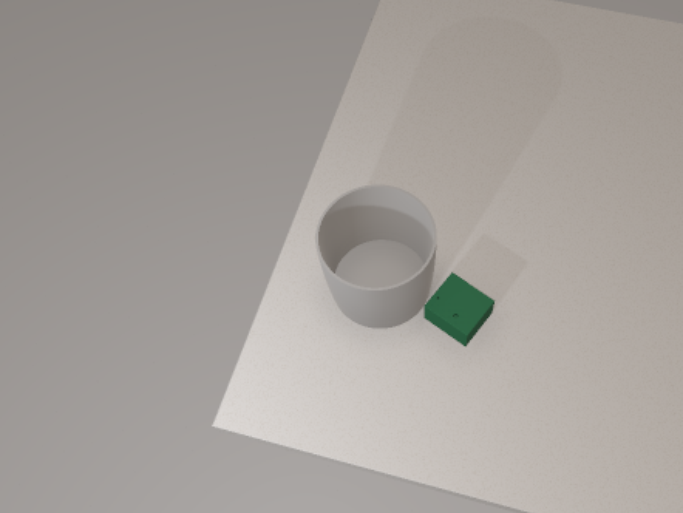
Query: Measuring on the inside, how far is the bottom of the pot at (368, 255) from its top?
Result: 0.136 m
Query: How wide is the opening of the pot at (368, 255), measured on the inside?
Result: 0.152 m
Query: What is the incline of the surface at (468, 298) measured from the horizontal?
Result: 0 degrees
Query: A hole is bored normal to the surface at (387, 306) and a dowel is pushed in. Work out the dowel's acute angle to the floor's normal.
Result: 88 degrees
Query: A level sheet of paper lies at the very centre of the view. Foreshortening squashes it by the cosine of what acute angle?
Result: 29 degrees
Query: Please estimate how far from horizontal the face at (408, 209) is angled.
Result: 89 degrees
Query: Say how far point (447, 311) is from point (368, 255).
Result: 0.163 m
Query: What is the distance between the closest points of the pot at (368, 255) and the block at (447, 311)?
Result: 0.008 m
